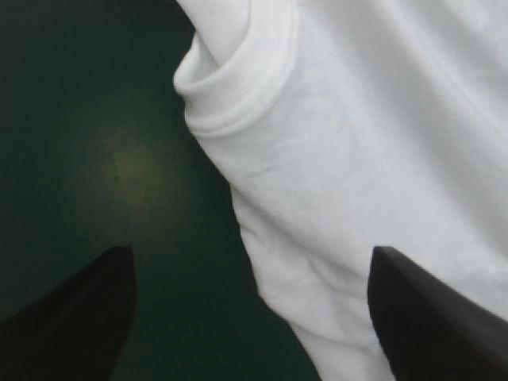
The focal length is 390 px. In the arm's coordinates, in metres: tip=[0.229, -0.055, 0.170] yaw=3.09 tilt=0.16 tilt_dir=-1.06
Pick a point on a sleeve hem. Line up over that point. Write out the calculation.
Sleeve hem: pixel (238, 103)
Where the gripper would land: (266, 198)
Error right in the image: about -0.012 m
Error up in the image: about 0.047 m
Image right, in the arm's axes = (cos(yaw), sin(yaw)) = (cos(3.09), sin(3.09)) = (-0.999, 0.052)
Image up, in the arm's axes = (-sin(yaw), cos(yaw)) = (-0.052, -0.999)
Move = error right * image right + error up * image up = -0.012 * (-0.999, 0.052) + 0.047 * (-0.052, -0.999) = (0.010, -0.048) m
Goal = tip + move = (0.229, -0.055) + (0.010, -0.048) = (0.239, -0.103) m
Length of the move = sqrt(0.010^2 + (-0.048)^2) = 0.049 m
Lined up before the move (within 0.02 m)? 0.049 >= 0.02, so no
